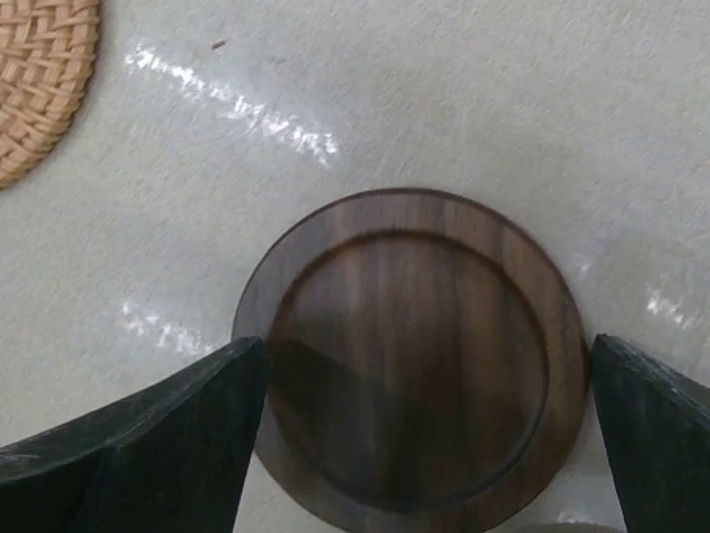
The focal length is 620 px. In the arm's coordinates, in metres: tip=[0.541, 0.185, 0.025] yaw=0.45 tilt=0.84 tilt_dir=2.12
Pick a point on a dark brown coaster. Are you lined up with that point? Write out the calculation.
Dark brown coaster: at (421, 325)
Spot straight below the gripper: (425, 350)
Error right in the picture ≈ -0.001 m
Error up in the picture ≈ 0.006 m
Picture right, in the arm's axes = (cos(yaw), sin(yaw)) = (cos(0.45), sin(0.45)) = (0.900, 0.435)
Picture up, in the arm's axes = (-sin(yaw), cos(yaw)) = (-0.435, 0.900)
Move = error right × picture right + error up × picture up = -0.001 × (0.900, 0.435) + 0.006 × (-0.435, 0.900) = (-0.004, 0.005) m
New position = tip + move = (0.541, 0.185) + (-0.004, 0.005) = (0.537, 0.190) m
Length of the move = √((-0.004)² + 0.005²) = 0.006 m
Lined up (within 0.02 m)? 0.006 < 0.02, so yes
